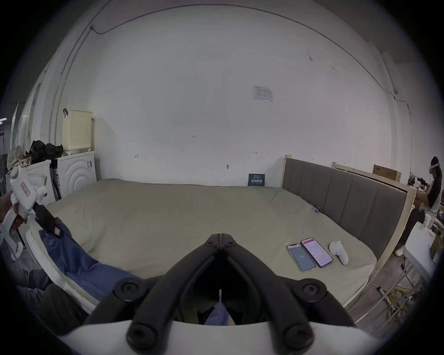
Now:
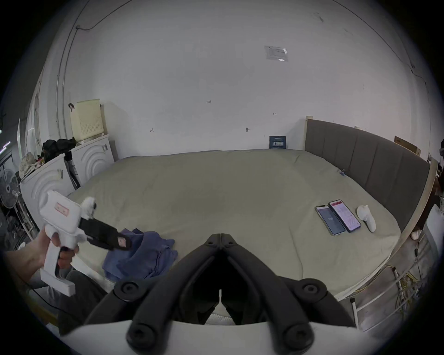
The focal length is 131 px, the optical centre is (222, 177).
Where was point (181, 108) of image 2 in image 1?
[168, 139]
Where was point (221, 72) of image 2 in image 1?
[209, 108]
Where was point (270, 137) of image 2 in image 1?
[250, 175]
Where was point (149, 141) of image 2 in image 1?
[133, 167]
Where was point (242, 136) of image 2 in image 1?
[223, 173]
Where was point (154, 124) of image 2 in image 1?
[140, 151]
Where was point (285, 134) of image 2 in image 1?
[264, 172]
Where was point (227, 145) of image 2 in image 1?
[208, 180]
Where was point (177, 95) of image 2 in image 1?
[165, 125]
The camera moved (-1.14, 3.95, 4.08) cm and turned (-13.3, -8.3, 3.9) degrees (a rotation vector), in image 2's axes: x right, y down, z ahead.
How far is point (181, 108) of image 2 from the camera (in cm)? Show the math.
Same point in image 1: (168, 139)
Lens distortion: too large to triangulate
Depth: about 110.1 cm
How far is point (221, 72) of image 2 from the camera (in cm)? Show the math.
Same point in image 1: (209, 108)
Lens distortion: too large to triangulate
Depth: about 93.6 cm
